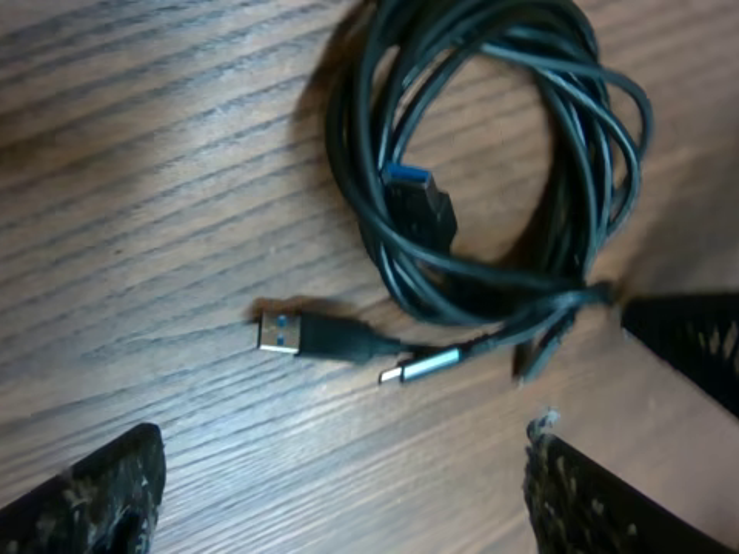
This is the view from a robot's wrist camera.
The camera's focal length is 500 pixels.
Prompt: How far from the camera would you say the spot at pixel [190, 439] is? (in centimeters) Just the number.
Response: 16.5

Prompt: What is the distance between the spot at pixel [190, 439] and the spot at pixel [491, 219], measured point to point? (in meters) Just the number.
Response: 0.131

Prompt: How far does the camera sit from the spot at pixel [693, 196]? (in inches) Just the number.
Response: 9.1

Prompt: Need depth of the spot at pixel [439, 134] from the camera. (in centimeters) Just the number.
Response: 16.5

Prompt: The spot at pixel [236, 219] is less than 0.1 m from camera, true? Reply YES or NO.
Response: NO

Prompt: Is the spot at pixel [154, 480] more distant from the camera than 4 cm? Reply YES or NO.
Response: YES

